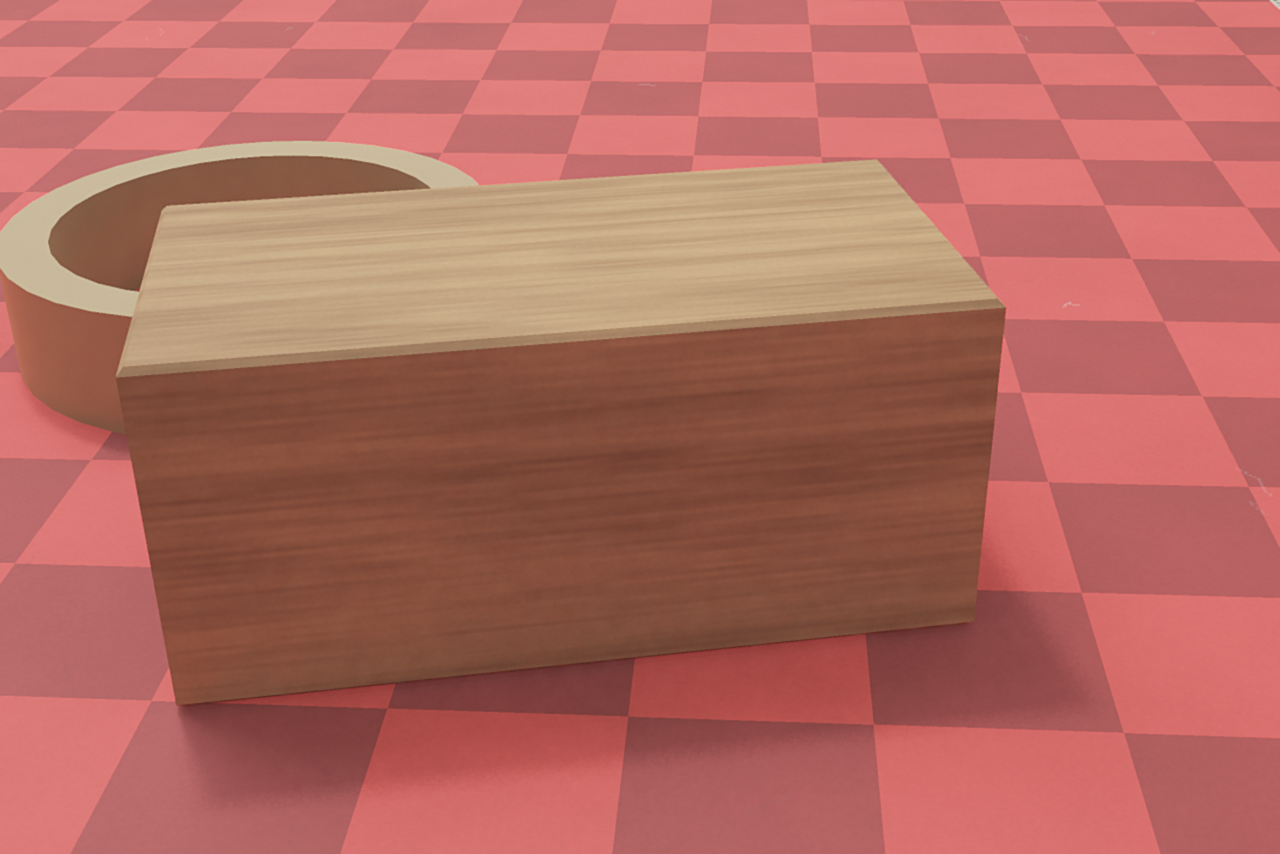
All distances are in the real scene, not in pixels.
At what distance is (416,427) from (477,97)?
0.922ft

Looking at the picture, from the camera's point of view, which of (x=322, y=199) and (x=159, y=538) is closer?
(x=159, y=538)

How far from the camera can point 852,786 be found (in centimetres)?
20.9

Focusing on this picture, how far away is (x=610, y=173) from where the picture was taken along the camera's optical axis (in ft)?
1.362

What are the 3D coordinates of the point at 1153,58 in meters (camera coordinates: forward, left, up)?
(0.501, -0.158, 0.113)

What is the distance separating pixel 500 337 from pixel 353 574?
39 millimetres

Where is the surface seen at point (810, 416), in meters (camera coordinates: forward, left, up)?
(0.219, -0.023, 0.001)

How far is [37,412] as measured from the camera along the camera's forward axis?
11.94 inches

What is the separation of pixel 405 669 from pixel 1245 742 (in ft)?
0.373

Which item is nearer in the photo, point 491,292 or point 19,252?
point 491,292

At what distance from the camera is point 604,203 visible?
0.249 m

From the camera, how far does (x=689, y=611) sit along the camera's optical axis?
23.0 cm

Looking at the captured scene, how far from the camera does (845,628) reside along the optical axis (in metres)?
0.236

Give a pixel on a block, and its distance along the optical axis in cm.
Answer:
[554, 425], 21.3 cm

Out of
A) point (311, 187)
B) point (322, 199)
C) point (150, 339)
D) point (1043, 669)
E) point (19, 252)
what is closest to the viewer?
point (150, 339)

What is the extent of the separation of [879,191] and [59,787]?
0.476ft

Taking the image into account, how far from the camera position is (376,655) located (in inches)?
8.88

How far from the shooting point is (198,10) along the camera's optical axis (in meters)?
0.567
